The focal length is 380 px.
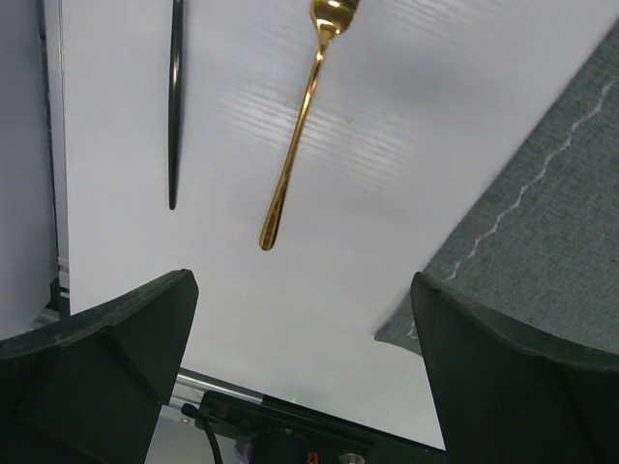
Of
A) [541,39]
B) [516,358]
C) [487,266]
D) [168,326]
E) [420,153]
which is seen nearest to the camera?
[516,358]

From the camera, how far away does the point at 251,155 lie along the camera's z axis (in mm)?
250

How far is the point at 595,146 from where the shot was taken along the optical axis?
0.721 ft

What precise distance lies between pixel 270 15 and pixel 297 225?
134mm

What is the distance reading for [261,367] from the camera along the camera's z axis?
0.374 m

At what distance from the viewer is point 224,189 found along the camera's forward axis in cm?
26.7

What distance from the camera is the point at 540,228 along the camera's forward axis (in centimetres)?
25.4

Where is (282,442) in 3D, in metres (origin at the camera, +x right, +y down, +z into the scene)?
(-0.032, 0.218, 0.396)

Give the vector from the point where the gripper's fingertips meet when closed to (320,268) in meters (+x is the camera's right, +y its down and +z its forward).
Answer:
(0.010, 0.009, 0.146)

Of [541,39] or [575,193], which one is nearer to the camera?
[541,39]

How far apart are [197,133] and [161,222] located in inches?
3.26

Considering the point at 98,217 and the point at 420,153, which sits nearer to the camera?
the point at 420,153

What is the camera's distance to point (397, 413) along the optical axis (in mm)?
389

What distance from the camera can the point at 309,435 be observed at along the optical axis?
1.366ft

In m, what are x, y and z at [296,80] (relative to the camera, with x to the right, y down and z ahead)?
(-0.010, -0.091, 0.221)

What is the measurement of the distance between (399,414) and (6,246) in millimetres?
395

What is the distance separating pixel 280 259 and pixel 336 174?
8.5cm

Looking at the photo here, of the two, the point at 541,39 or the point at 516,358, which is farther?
the point at 541,39

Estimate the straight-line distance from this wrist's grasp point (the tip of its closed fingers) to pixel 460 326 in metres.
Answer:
0.068

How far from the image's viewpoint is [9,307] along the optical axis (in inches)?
13.46

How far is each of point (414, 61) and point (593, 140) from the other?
0.378 feet

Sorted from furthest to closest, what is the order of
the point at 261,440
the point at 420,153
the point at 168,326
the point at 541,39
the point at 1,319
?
the point at 261,440
the point at 1,319
the point at 420,153
the point at 541,39
the point at 168,326

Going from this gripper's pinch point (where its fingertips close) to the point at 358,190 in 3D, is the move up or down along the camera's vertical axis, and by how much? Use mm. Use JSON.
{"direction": "up", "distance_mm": 46}

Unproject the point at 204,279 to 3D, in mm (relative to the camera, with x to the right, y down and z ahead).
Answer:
(-91, 37, 317)

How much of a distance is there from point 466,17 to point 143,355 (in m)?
0.212

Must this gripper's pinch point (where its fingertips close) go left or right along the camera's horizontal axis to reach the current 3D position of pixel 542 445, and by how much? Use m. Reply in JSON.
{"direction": "right", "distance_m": 0.045}

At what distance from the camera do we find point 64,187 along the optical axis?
287 mm
